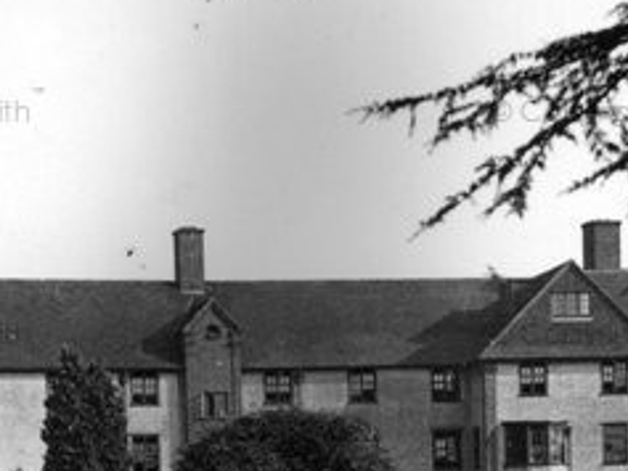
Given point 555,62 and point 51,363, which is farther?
point 51,363

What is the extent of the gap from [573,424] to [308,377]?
9982 mm

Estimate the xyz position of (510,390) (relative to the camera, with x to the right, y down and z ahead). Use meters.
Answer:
(7.23, 5.71, 63.32)

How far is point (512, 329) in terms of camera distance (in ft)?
209

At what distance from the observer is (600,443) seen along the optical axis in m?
63.9

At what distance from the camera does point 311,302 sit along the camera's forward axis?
220ft

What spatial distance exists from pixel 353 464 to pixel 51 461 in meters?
16.0

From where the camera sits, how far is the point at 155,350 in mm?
63050

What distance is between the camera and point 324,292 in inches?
2669

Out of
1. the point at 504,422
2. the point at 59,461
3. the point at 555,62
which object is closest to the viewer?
the point at 555,62

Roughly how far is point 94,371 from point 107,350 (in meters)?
7.51

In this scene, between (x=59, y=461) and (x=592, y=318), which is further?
(x=592, y=318)

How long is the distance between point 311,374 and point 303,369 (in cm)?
40

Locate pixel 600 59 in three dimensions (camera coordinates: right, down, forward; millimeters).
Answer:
(1021, -627, 6200)

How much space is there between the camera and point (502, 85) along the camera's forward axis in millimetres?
6098

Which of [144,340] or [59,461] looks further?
[144,340]

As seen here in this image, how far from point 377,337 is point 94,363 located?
13484 mm

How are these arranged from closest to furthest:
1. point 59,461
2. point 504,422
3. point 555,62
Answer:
point 555,62 < point 59,461 < point 504,422

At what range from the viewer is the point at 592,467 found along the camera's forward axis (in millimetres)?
63732

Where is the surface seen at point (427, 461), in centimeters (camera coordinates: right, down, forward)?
(427, 847, 6415)

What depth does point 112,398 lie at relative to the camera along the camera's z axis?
180 feet

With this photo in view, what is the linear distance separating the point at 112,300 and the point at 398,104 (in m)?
60.3

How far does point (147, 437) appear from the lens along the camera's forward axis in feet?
204
